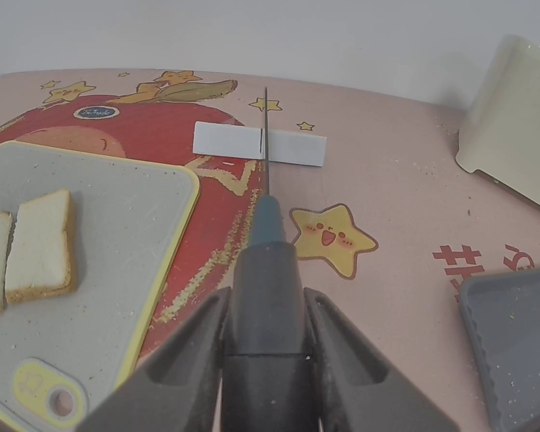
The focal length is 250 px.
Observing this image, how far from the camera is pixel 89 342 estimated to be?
0.106 metres

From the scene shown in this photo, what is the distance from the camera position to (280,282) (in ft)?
0.263

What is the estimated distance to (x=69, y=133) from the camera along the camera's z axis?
217mm

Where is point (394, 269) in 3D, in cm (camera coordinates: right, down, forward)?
(8.1, 3.7, 15.7)

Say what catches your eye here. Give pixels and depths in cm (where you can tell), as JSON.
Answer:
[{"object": "grey square plate", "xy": [533, 339]}, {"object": "knife", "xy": [264, 200]}, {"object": "white rectangular card", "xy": [254, 141], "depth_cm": 20.5}, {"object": "grey cutting board", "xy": [126, 229], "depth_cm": 15.2}]

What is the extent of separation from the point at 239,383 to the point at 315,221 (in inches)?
5.04

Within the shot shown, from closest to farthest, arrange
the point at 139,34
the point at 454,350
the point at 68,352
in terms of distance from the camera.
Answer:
the point at 68,352 → the point at 454,350 → the point at 139,34

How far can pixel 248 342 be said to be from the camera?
0.069m

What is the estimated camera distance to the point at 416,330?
0.130 meters

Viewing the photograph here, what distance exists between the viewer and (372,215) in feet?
0.615

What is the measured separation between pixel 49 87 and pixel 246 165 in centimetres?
38.5

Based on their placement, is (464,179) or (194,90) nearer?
(464,179)

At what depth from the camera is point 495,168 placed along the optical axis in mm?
215

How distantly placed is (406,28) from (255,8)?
0.240 m

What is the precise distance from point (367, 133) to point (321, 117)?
0.059 m

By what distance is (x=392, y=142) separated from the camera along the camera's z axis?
265 mm

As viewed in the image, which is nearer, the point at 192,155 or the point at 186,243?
the point at 186,243

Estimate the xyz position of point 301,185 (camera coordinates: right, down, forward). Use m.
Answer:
(0.026, -0.024, 0.202)
